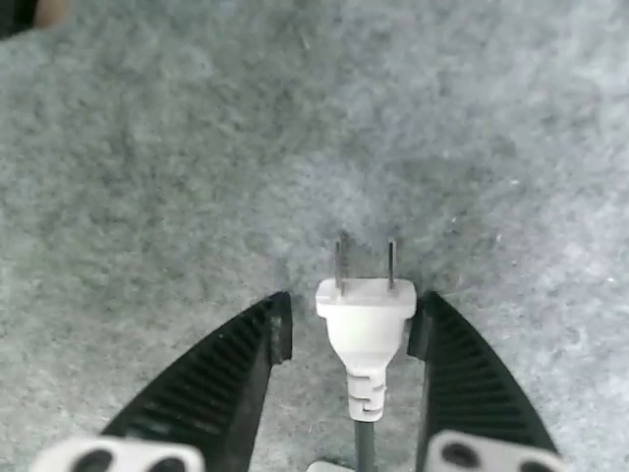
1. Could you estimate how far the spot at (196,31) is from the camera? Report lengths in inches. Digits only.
3.5
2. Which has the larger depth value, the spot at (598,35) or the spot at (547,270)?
spot at (547,270)
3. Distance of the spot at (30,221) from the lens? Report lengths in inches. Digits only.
4.4
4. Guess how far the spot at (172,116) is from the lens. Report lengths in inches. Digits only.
3.8
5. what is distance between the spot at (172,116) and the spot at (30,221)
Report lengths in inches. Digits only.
1.9
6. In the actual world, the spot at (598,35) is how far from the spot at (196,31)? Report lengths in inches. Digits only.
3.0
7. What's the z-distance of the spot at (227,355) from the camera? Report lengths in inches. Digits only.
4.0
